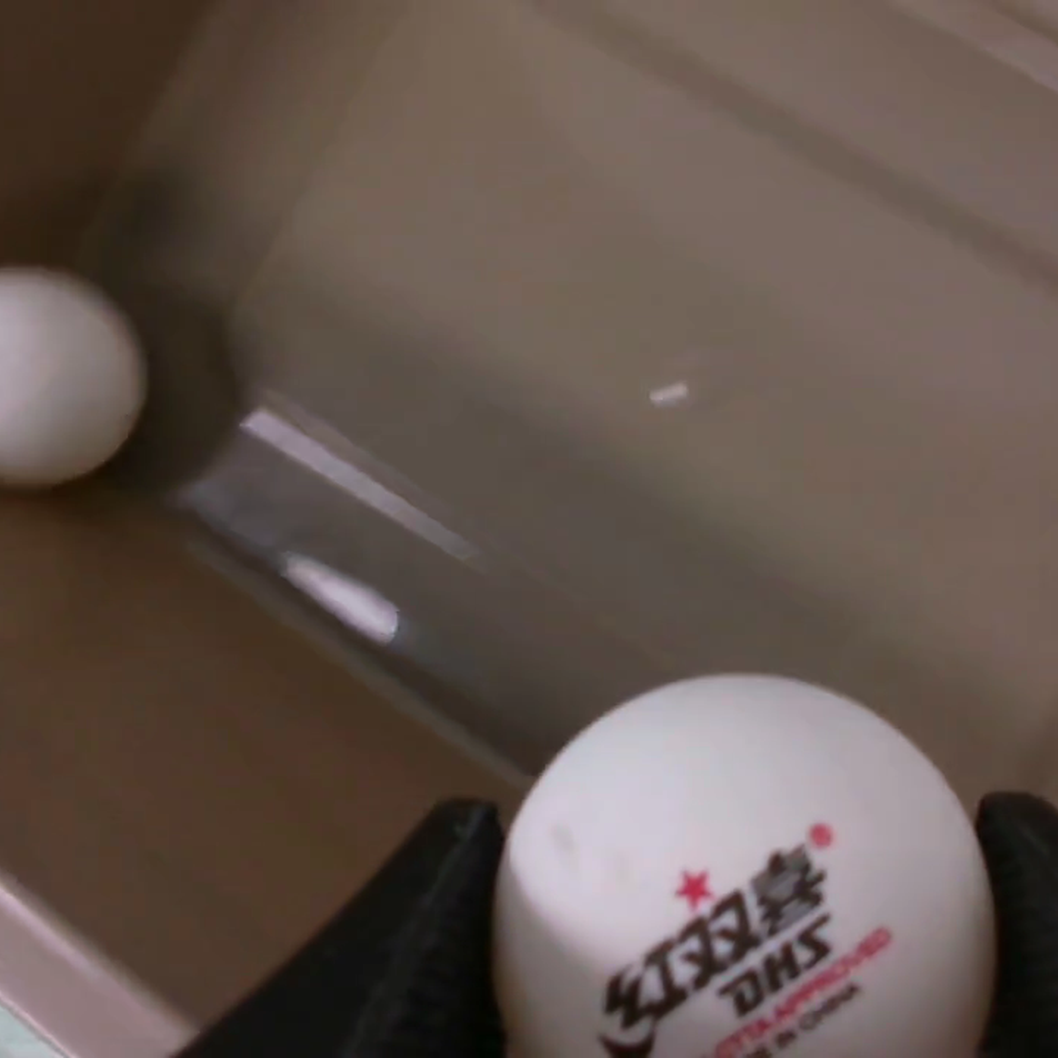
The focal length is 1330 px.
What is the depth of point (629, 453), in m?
0.245
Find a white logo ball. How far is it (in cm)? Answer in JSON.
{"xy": [738, 880], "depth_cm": 9.1}
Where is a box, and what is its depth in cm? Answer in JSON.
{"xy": [897, 443], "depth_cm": 23.4}
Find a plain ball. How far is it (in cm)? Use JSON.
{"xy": [22, 375], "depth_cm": 21.9}
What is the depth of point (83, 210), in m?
0.256
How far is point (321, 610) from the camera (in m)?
0.255
